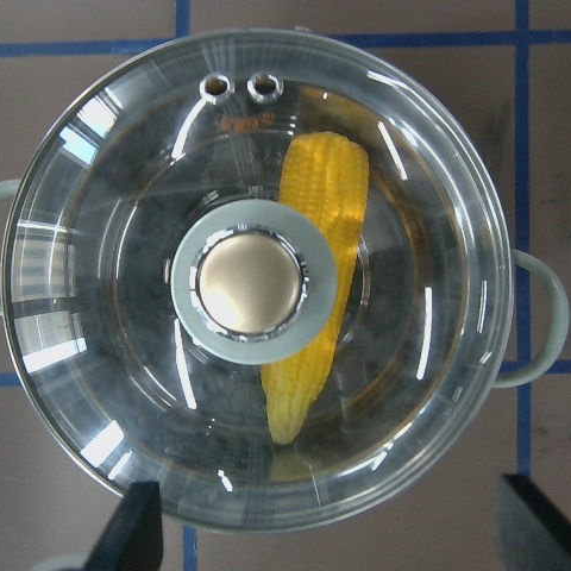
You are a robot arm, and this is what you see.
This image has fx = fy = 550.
Tell me if the lid at pixel (110, 205) would slide into a 420 millimetres opening without touching the sides.
yes

